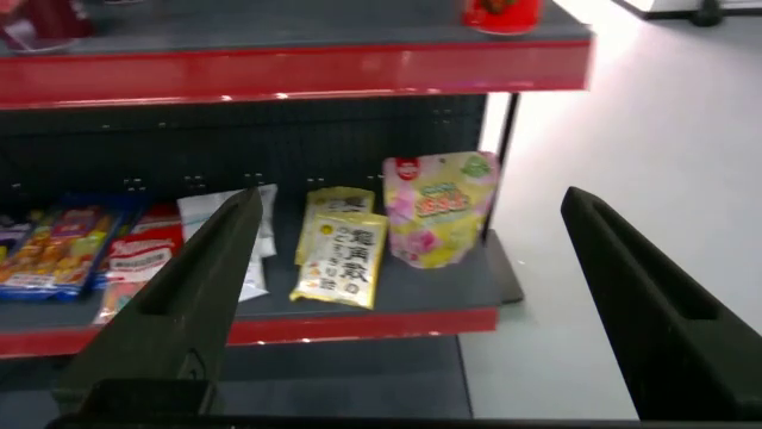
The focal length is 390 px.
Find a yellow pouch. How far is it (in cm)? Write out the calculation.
Location: (342, 262)
Opposite edges: (309, 252), (378, 265)
Apparent size = sqrt((378 - 309)**2 + (265 - 252)**2) = 70 px
Real size ~ 12.2 cm
Depth = focal length * real size / apparent size = 390 * 12.2 / 70 = 68.0 cm
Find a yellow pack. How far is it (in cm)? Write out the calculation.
Location: (437, 185)
Opposite edges: (388, 215), (490, 206)
Apparent size = sqrt((490 - 388)**2 + (215 - 206)**2) = 102 px
Real size ~ 16.5 cm
Depth = focal length * real size / apparent size = 390 * 16.5 / 102 = 63.1 cm
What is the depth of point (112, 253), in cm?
66.9
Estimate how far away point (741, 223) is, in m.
1.47
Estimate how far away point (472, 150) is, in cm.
77.2
